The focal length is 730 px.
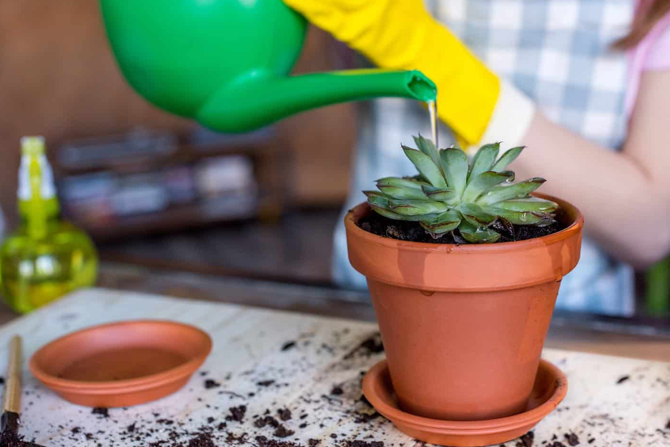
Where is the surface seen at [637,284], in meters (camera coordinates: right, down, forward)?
(1.20, 0.24, 2.91)

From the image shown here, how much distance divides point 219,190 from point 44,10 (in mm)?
1116

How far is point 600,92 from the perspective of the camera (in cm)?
103

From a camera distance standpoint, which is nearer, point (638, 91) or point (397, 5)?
point (397, 5)

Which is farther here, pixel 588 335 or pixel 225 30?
pixel 588 335

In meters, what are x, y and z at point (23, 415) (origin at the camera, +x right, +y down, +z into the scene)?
(-0.28, 0.17, 0.66)

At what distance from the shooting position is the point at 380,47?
789 mm

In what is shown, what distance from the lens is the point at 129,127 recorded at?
3531 mm

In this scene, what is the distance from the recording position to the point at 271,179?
3756mm

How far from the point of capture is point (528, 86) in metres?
1.06

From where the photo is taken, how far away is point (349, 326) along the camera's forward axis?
0.83m

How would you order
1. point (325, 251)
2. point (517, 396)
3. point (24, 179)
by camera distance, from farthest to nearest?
point (325, 251) > point (24, 179) > point (517, 396)

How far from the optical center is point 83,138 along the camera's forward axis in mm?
3418

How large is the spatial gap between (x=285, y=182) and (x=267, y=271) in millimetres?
783

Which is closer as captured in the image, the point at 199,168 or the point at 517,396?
the point at 517,396

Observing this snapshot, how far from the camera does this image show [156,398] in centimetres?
69

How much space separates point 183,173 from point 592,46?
2.73 metres

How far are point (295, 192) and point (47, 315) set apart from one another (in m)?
3.02

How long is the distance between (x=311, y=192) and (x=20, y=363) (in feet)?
10.4

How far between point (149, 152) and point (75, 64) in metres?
0.52

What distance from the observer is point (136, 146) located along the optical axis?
3443mm

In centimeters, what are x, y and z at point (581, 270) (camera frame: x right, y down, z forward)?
(37, 7, 110)

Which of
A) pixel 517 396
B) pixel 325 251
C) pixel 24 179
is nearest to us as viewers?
pixel 517 396
